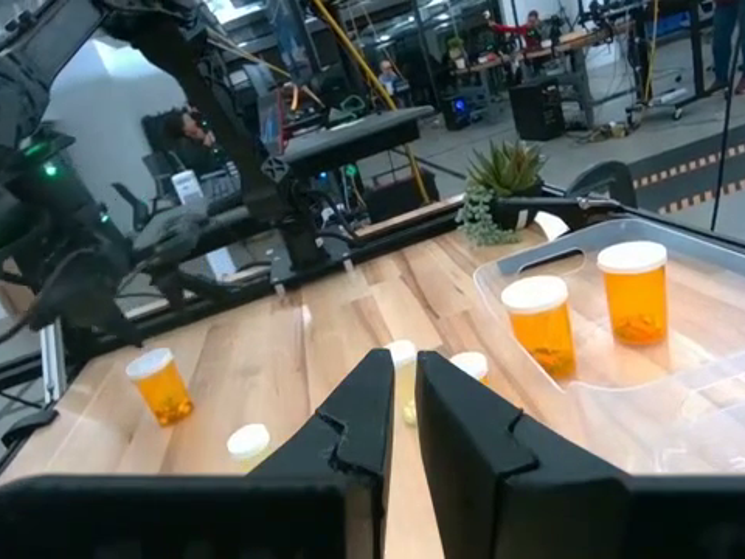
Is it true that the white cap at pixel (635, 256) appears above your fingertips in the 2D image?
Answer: Yes
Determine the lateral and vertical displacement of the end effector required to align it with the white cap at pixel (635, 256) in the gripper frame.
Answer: Right: 0.192 meters and down: 0.057 meters
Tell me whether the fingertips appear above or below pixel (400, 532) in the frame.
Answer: Above
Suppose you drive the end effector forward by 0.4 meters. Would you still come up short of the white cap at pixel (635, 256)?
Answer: No
